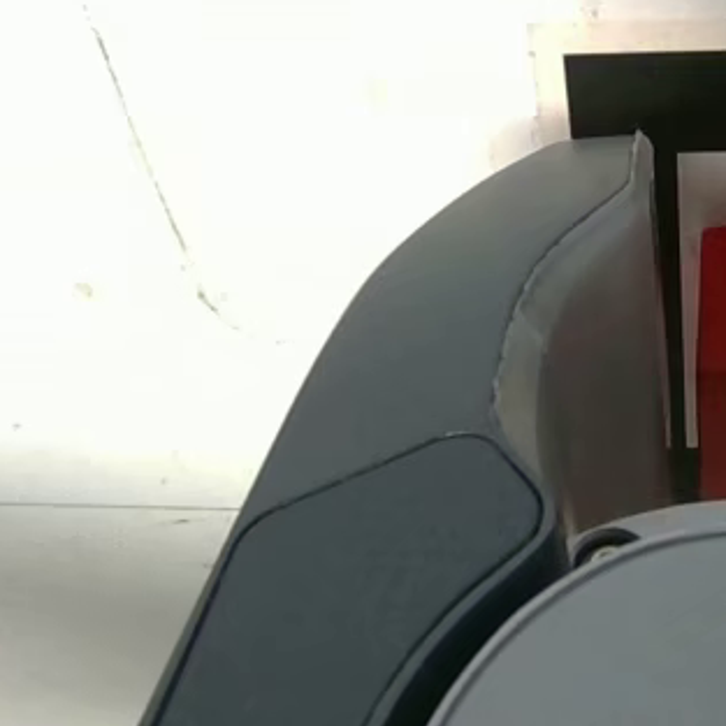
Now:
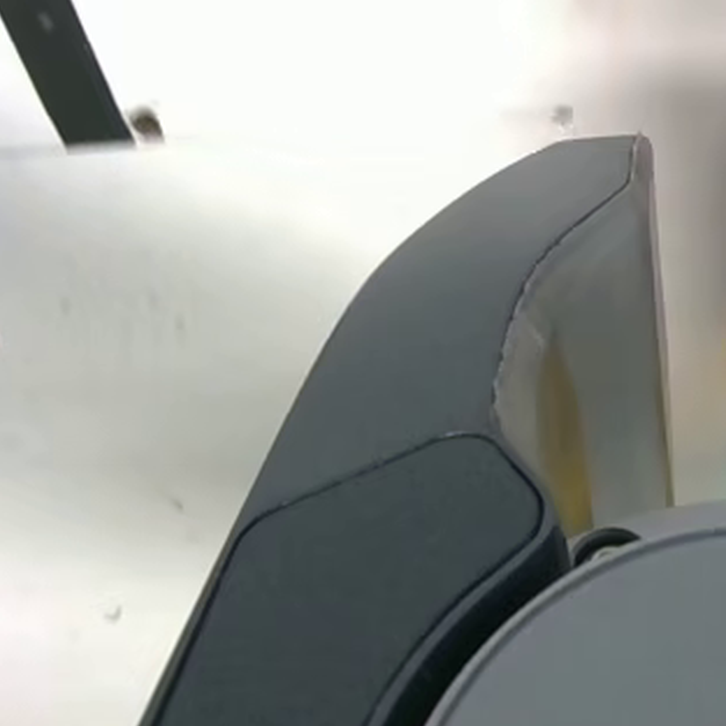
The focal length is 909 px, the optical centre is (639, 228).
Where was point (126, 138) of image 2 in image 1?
out of view
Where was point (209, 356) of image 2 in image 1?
[23, 678]
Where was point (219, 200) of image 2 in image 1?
[19, 554]
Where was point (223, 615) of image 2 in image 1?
on the gripper
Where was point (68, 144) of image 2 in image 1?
out of view
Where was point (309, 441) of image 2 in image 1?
on the gripper
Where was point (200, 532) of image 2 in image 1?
out of view
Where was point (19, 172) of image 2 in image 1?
out of view
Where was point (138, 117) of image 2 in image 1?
out of view
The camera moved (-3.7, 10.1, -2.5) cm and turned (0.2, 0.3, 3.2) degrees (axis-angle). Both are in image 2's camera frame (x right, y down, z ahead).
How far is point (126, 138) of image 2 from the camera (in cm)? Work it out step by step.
In image 1: out of view, so can't triangulate
Depth ≈ 24.3 cm
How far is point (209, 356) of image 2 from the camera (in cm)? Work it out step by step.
In image 1: (23, 678)
Lens distortion: too large to triangulate
Depth ≈ 28.1 cm
